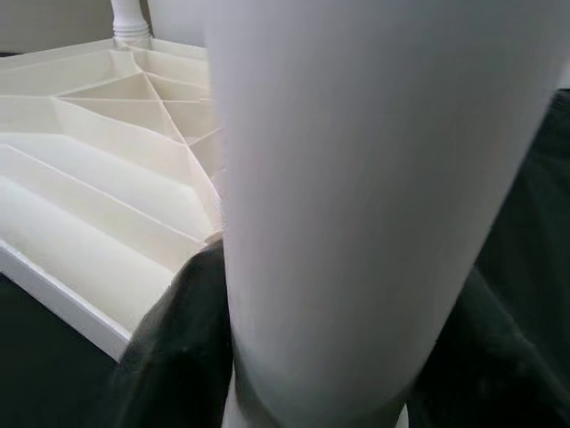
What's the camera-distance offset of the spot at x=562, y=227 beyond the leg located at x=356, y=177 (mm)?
187
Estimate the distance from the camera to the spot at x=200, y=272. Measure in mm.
66
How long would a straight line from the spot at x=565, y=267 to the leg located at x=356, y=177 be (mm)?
224
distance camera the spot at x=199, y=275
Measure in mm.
65
